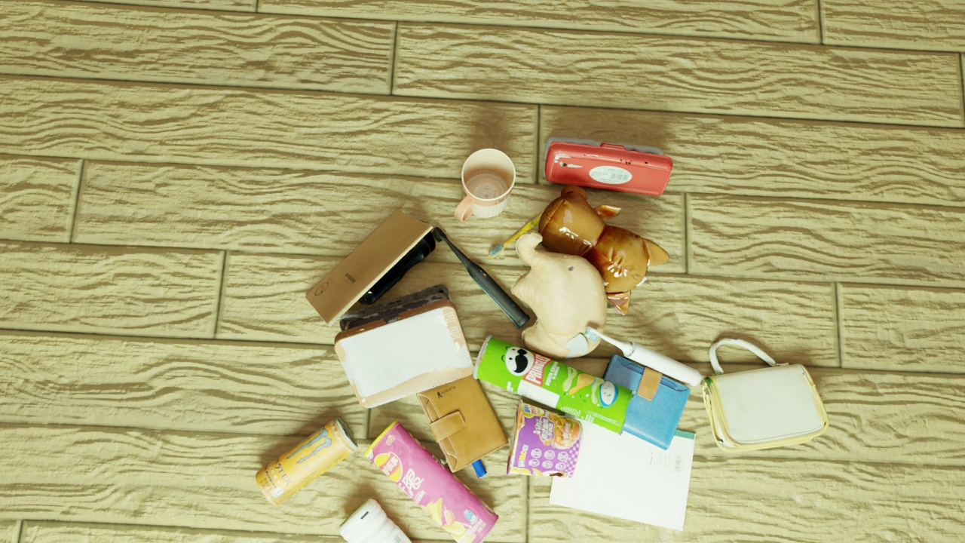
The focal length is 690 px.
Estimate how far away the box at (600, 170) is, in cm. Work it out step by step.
Edges: (545, 158), (670, 174)
Real size: about 20.8 cm
Size in pixels = sqrt((670 - 545)^2 + (174 - 158)^2) = 126 px
Depth = focal length * real size / size in pixels = 690 * 20.8 / 126 = 113.9 cm
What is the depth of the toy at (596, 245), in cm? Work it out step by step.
Edges: (551, 202), (643, 281)
Real size: about 19.0 cm
Size in pixels = sqrt((643 - 551)^2 + (281 - 202)^2) = 121 px
Depth = focal length * real size / size in pixels = 690 * 19.0 / 121 = 108.3 cm
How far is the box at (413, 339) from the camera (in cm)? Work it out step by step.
Edges: (342, 367), (461, 327)
Real size: about 18.4 cm
Size in pixels = sqrt((461 - 342)^2 + (367 - 327)^2) = 126 px
Depth = focal length * real size / size in pixels = 690 * 18.4 / 126 = 100.8 cm
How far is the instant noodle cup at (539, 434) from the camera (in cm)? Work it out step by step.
Edges: (522, 400), (509, 474)
Real size: about 11.1 cm
Size in pixels = sqrt((522 - 509)^2 + (474 - 400)^2) = 75 px
Depth = focal length * real size / size in pixels = 690 * 11.1 / 75 = 102.1 cm
